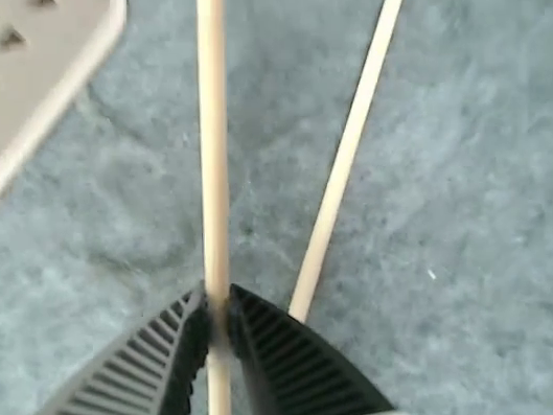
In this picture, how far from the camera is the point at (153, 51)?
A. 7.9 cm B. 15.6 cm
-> B. 15.6 cm
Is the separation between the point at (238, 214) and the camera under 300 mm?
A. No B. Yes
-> B. Yes
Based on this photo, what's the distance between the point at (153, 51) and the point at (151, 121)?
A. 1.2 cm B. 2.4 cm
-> B. 2.4 cm
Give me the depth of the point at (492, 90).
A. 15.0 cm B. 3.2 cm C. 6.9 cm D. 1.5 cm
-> A. 15.0 cm
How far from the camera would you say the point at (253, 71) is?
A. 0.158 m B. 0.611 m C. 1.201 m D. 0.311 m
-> A. 0.158 m
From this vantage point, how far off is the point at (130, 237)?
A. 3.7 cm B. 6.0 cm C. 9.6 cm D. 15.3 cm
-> D. 15.3 cm
